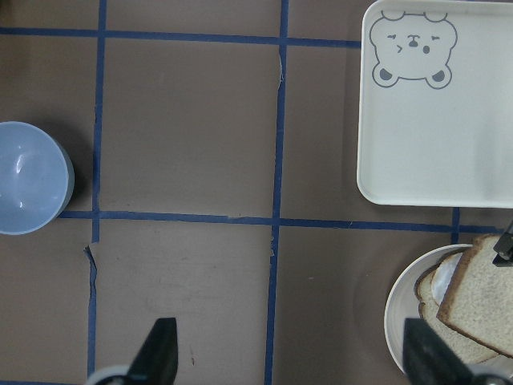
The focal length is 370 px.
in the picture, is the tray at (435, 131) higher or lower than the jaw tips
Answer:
higher
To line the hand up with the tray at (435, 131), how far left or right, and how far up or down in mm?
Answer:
right by 223 mm, up by 104 mm
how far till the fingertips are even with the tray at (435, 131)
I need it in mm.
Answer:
345 mm
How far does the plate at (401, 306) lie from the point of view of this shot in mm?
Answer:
496 mm
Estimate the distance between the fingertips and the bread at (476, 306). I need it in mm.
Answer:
401 mm
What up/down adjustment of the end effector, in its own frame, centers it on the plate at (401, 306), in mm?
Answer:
down by 129 mm
